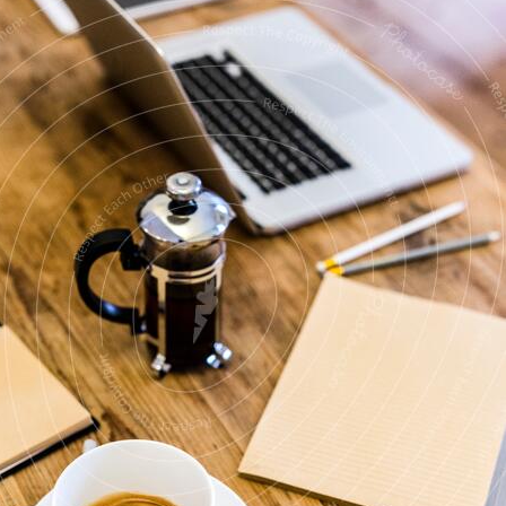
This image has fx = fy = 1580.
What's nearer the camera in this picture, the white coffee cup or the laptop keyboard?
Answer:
white coffee cup
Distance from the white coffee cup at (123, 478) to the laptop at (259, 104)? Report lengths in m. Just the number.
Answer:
0.49
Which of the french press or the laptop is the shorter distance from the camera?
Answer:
french press
